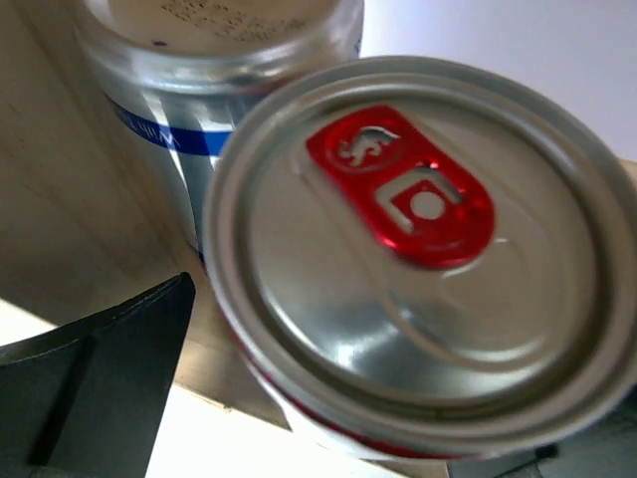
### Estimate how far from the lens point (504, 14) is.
Around 26.3 cm

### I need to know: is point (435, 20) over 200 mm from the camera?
Yes

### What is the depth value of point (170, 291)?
Around 12.9 cm

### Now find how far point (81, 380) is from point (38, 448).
Around 1.3 cm

